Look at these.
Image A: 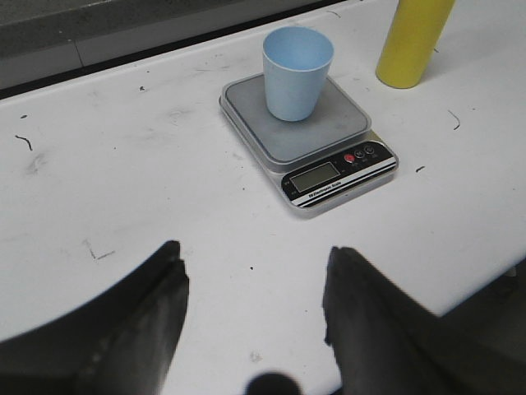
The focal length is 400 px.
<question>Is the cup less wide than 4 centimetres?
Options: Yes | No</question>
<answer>No</answer>
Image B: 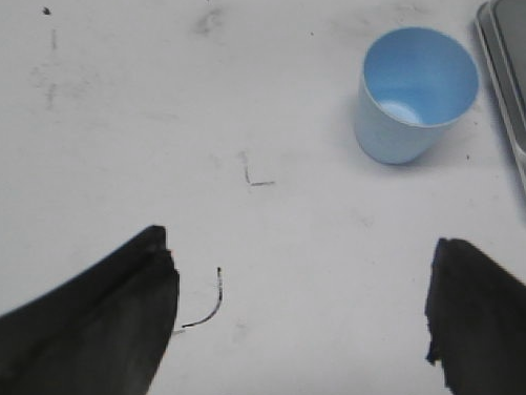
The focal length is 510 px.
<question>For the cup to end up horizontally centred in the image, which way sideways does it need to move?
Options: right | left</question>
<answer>left</answer>
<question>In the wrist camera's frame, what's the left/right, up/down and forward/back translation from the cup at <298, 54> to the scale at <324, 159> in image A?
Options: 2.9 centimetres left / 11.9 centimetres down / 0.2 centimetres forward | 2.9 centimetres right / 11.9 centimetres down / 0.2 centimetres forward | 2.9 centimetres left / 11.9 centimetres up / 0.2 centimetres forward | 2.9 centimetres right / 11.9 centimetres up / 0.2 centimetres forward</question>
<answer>2.9 centimetres right / 11.9 centimetres down / 0.2 centimetres forward</answer>
